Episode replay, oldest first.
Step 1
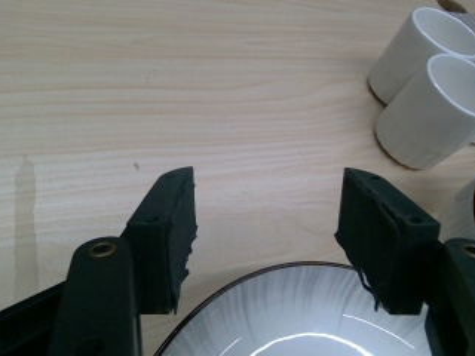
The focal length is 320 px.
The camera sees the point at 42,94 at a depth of 213 millimeters.
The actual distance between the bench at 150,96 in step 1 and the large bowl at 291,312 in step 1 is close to 172 millimeters.
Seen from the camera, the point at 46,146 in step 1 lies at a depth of 194 millimeters.
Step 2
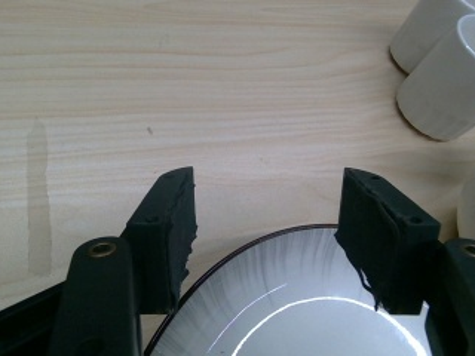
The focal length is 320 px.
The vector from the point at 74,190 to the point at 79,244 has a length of 29 millimeters.
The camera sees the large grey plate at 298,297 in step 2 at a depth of 151 millimeters.
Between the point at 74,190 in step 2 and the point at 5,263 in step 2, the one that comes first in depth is the point at 5,263 in step 2.
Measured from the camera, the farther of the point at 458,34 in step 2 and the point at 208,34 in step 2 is the point at 208,34 in step 2.
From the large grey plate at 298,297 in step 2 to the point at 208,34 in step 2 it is 200 millimeters.
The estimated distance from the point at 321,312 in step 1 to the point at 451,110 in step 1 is 153 millimeters.
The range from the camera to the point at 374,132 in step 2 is 237 millimeters.
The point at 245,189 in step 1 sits 212 millimeters from the camera.
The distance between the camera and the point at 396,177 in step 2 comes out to 222 millimeters.
